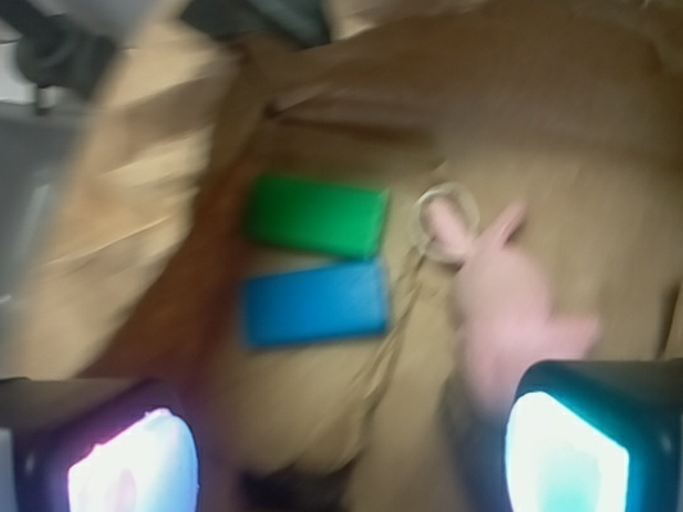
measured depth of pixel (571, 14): 14.1 centimetres.
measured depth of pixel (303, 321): 17.7 centimetres.
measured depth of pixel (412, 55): 17.0 centimetres.
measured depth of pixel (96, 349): 8.9 centimetres.
